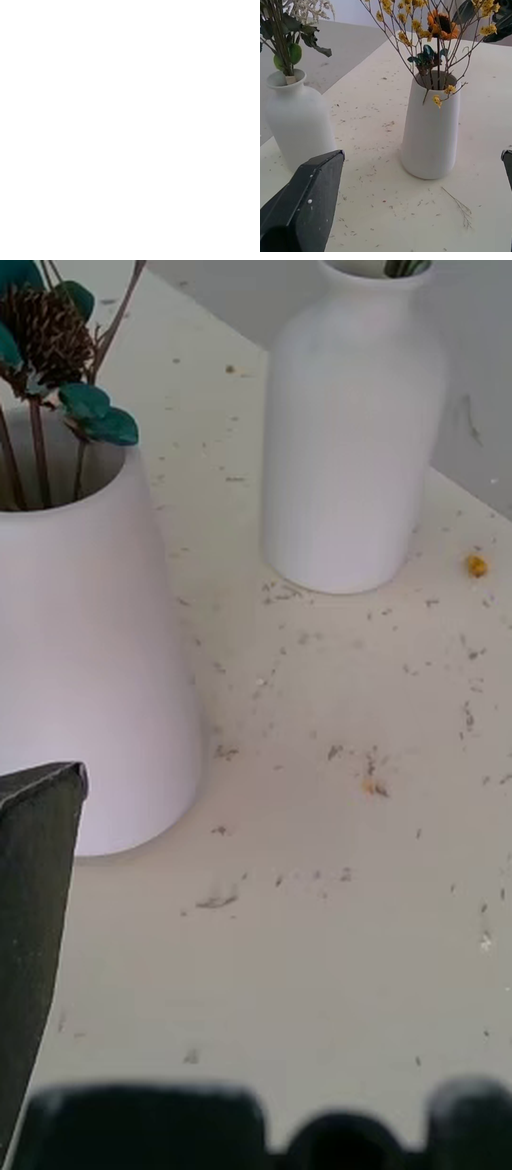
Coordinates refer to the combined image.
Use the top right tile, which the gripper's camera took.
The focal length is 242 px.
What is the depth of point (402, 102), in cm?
48.5
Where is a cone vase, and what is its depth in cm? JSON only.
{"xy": [430, 133], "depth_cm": 29.1}
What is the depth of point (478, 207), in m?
0.310
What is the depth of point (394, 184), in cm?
33.8
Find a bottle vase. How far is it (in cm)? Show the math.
Position in the image: (299, 125)
Opposite edges: (270, 128), (325, 102)
Size in pixels = √((325 − 270)² + (128 − 102)²) = 61 px
Physical size ≈ 7.4 cm
Depth = focal length × physical size / size in pixels = 242 × 7.4 / 61 = 29.4 cm
